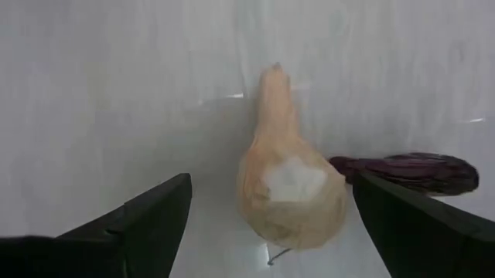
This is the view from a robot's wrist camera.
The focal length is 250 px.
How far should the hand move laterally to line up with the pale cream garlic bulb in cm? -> With respect to the gripper tips, the lateral displacement of the pale cream garlic bulb is 0.4cm right.
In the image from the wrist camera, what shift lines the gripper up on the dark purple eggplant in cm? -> Before approaching the dark purple eggplant, the arm must first move 7.2cm right and 0.3cm up.
